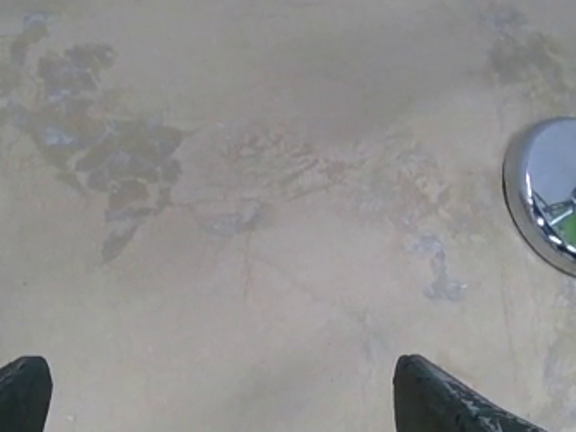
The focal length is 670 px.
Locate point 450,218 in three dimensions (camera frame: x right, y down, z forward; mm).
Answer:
(128, 3, 536)

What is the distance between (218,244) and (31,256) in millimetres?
125

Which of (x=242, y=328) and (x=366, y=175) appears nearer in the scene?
(x=242, y=328)

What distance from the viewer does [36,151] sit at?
1.491 feet

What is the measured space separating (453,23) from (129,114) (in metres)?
0.318

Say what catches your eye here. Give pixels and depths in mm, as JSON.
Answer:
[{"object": "table", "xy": [215, 186], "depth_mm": 485}]

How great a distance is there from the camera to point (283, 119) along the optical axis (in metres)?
0.527

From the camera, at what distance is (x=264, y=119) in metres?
0.522

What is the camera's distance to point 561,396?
500mm

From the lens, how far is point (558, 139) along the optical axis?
0.579m

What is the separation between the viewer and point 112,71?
1.635ft

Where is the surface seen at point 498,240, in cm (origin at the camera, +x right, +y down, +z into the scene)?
(16.7, 2.1, 54.1)

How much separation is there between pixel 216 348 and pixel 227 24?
0.877ft

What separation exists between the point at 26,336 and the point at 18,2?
25.7cm

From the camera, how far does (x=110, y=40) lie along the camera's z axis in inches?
20.06

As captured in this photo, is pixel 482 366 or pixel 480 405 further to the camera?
pixel 482 366

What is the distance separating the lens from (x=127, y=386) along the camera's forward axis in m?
0.408

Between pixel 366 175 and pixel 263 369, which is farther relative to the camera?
pixel 366 175
